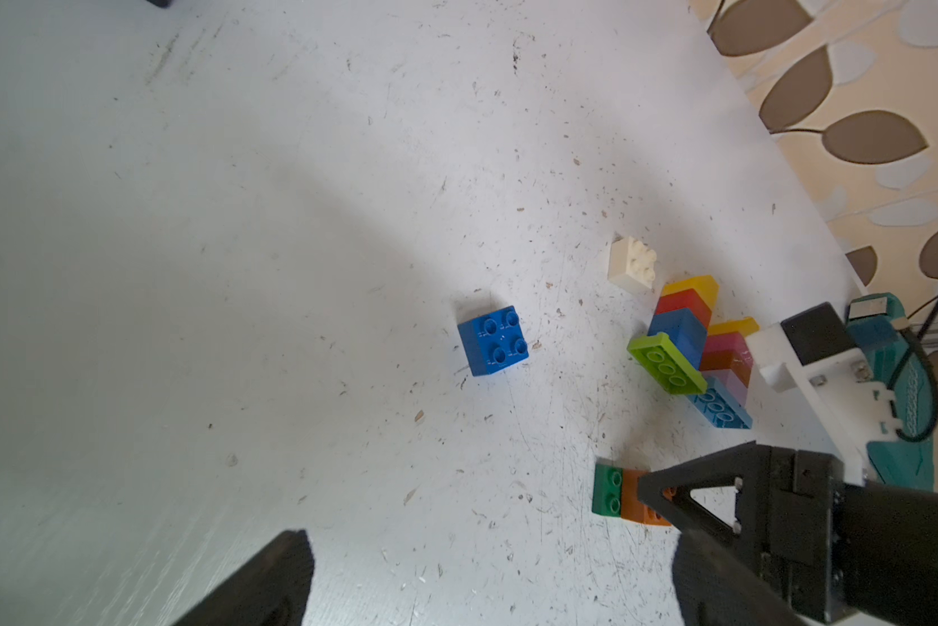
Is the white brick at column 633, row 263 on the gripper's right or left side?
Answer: I'm going with right.
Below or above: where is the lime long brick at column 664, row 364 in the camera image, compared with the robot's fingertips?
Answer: The lime long brick at column 664, row 364 appears above the robot's fingertips in the camera image.
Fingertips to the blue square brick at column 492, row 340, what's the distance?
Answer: roughly 13.1 centimeters
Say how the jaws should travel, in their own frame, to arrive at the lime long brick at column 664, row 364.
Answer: Go 13.7 centimeters right, 6.4 centimeters down and 19.6 centimeters forward.
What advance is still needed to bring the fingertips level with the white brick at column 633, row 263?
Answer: 22.3 centimeters forward.
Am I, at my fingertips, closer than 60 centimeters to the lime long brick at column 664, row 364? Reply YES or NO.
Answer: YES.
